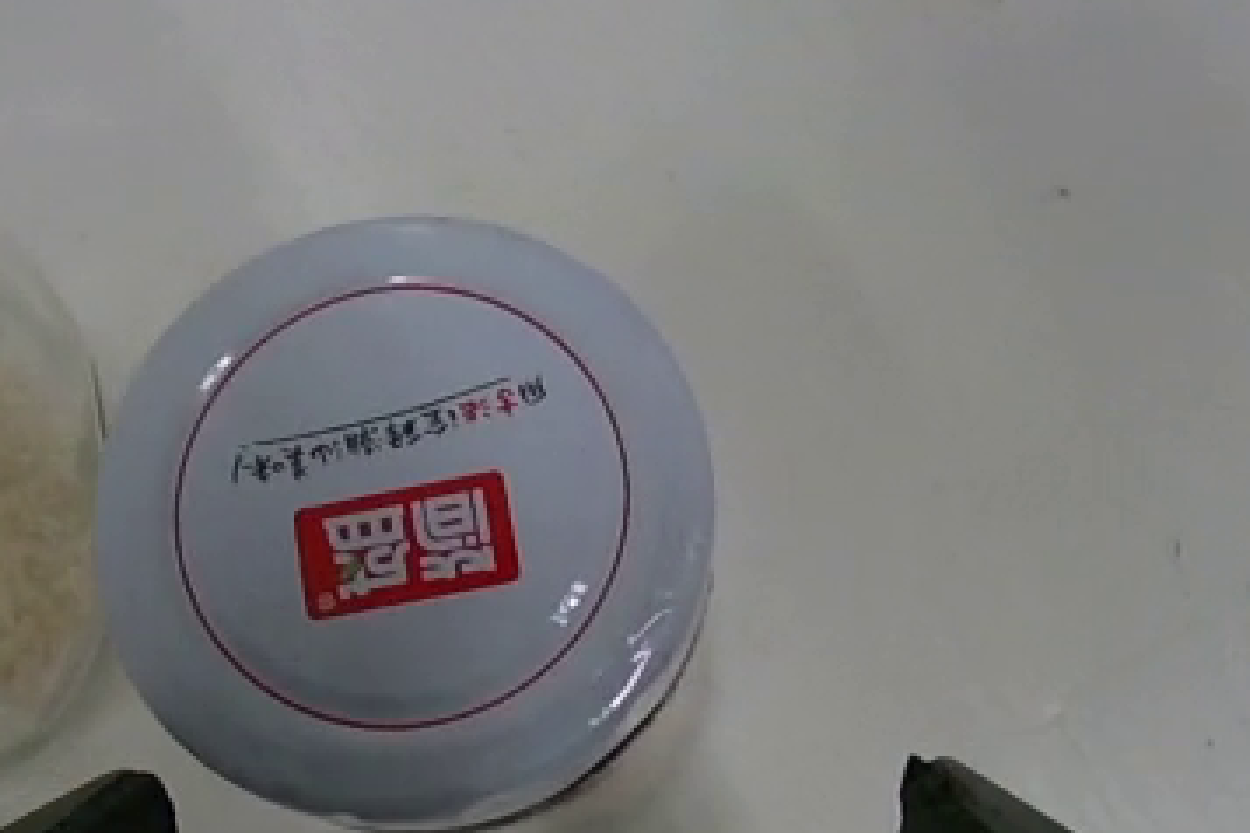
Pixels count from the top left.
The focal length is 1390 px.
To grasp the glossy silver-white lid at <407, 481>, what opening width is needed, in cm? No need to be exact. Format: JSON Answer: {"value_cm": 6}
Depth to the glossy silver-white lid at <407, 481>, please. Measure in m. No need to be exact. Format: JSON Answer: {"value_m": 0.13}
